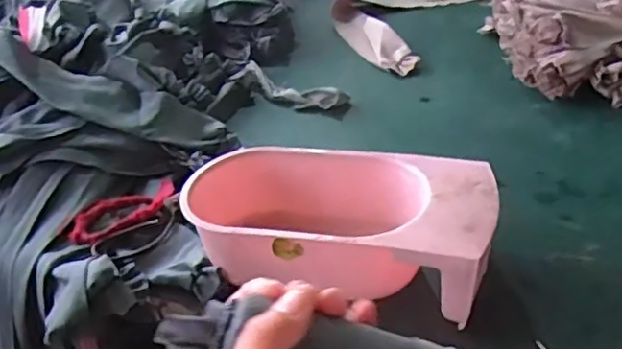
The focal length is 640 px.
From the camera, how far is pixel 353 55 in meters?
1.091

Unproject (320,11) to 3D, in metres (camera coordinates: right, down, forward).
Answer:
(0.018, -0.325, 1.262)

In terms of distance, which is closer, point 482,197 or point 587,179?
point 482,197

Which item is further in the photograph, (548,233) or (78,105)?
(78,105)

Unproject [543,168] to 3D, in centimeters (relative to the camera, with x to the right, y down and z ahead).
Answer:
(27.6, -0.7, 75.3)

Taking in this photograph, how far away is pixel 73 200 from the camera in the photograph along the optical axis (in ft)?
2.406

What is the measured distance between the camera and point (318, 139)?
861mm

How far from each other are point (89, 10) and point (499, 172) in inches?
26.56

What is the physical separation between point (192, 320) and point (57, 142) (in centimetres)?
54.1

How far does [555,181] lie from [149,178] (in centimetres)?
48.1

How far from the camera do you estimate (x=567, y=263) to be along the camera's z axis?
623 mm

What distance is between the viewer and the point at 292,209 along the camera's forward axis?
0.682 meters

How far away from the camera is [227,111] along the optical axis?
93.5 centimetres

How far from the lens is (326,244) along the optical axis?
561 mm

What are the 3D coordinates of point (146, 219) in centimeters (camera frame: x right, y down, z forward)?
(-18.7, 5.1, 72.2)

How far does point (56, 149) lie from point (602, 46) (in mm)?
723

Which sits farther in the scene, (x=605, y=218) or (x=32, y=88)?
(x=32, y=88)

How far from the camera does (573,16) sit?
95.6 cm

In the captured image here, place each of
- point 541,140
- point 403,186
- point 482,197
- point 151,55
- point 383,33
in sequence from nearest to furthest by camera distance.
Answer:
point 482,197 → point 403,186 → point 541,140 → point 151,55 → point 383,33

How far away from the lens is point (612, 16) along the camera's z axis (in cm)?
95.1

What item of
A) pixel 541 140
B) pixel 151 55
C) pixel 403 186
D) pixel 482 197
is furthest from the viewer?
pixel 151 55

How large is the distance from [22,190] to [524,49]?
694 millimetres

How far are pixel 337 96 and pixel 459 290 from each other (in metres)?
0.449
